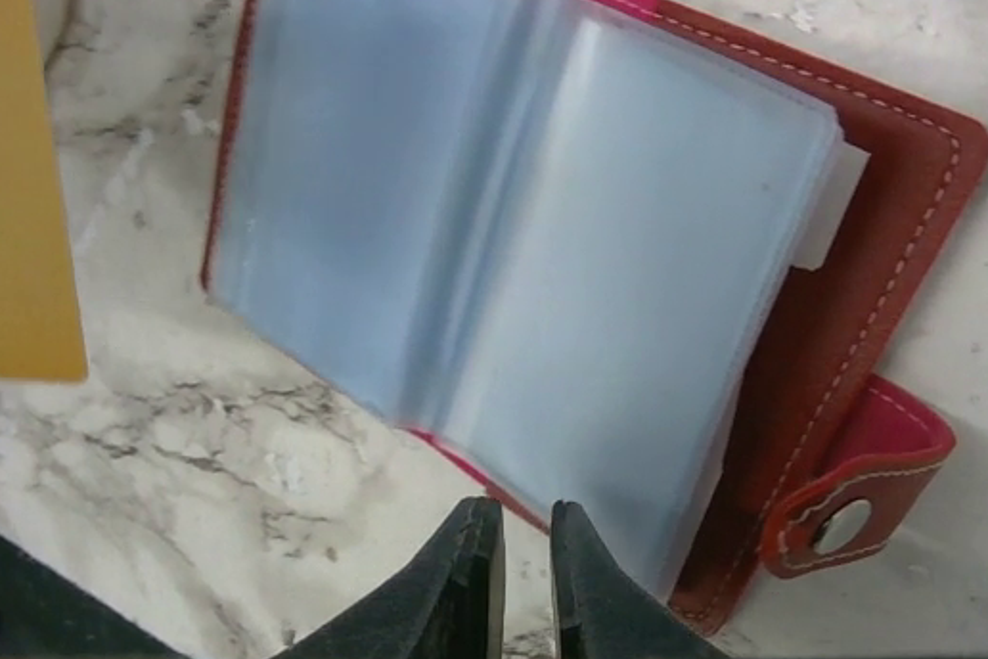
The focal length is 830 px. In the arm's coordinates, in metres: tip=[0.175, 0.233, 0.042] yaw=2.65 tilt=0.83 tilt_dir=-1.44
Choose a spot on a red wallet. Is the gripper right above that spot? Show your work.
Red wallet: pixel (805, 493)
Spot straight below the gripper: (605, 476)
Gap right in the image ≈ 0.054 m
Gap up in the image ≈ 0.018 m, ignoring height (the point only appears below the landing spot because of the viewpoint)
Image right, in the arm's axes = (cos(yaw), sin(yaw)) = (cos(2.65), sin(2.65)) = (-0.882, 0.472)
Image up, in the arm's axes = (-sin(yaw), cos(yaw)) = (-0.472, -0.882)
Move = gap right · image right + gap up · image up = 0.054 · (-0.882, 0.472) + 0.018 · (-0.472, -0.882) = (-0.056, 0.010) m
Target = tip + move = (0.175, 0.233) + (-0.056, 0.010) = (0.119, 0.243) m
Length of the move = √((-0.056)² + 0.010²) = 0.057 m
Lined up (within 0.02 m)? 0.057 ≥ 0.02, so no
